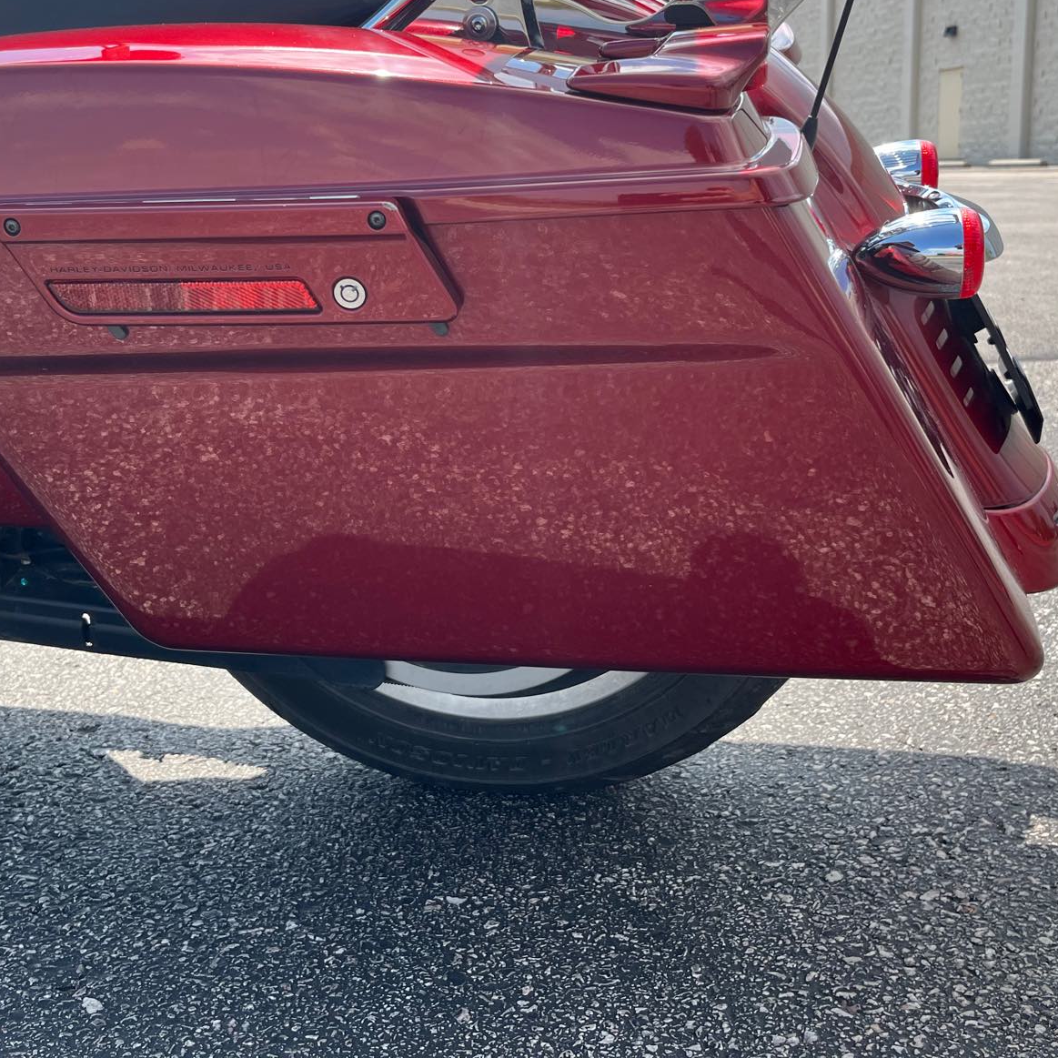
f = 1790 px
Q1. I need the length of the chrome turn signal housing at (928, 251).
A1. 0.07 meters

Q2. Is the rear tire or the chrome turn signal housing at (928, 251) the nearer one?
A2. The chrome turn signal housing

